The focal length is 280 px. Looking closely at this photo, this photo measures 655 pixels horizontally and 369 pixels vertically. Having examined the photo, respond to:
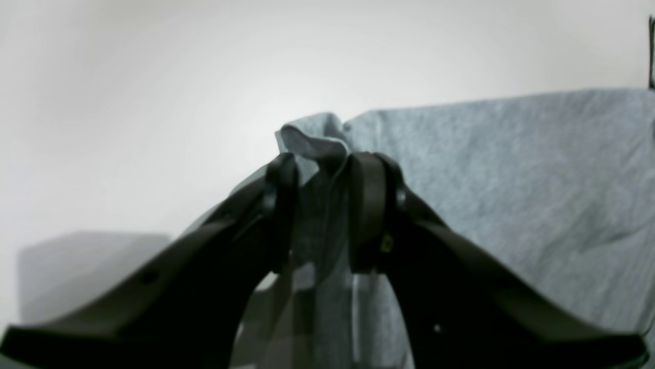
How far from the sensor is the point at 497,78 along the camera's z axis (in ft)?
0.548

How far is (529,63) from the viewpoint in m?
0.176

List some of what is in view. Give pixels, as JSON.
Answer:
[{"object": "shirt", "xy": [511, 169]}]

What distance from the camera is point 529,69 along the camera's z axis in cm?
17.6
